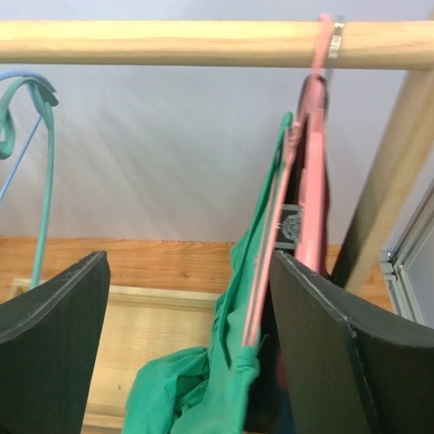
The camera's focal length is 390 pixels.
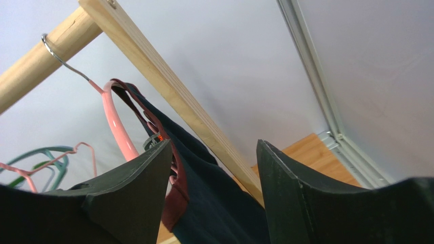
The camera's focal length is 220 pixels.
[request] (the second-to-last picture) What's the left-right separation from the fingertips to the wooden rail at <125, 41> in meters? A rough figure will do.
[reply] 0.04 meters left or so.
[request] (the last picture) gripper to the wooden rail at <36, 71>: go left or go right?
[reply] It's left for the wooden rail at <36, 71>.
